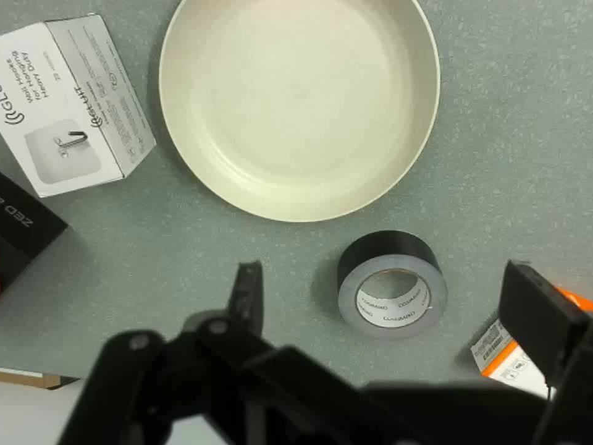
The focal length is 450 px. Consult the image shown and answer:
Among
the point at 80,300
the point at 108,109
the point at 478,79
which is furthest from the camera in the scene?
the point at 80,300

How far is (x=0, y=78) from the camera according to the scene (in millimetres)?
357

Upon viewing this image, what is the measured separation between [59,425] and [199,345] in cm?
89.8

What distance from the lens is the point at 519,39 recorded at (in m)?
0.409

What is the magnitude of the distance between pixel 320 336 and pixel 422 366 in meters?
0.146

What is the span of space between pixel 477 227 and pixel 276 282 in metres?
0.241

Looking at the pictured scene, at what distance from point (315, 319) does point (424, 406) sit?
0.499 metres

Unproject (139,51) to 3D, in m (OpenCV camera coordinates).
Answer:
(-0.149, -0.162, 0.430)

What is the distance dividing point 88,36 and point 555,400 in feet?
1.390

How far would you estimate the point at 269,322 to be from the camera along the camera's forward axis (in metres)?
0.587

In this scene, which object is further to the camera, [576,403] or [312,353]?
[312,353]

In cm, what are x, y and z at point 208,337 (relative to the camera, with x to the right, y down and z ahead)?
(-2.2, 2.8, 11.1)

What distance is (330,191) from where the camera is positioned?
0.478 m

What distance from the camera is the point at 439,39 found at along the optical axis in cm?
41.2

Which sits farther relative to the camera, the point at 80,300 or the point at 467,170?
the point at 80,300

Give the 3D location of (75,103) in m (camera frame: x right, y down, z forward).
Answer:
(-0.178, -0.096, 0.364)

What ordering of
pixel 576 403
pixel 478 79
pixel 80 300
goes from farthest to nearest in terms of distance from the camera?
pixel 80 300, pixel 478 79, pixel 576 403

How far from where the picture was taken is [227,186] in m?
0.473

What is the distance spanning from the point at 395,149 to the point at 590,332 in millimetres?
355

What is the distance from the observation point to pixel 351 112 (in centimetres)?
44.6

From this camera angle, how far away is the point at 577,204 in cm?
48.3

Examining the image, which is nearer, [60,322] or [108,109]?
[108,109]

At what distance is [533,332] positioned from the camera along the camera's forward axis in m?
0.139
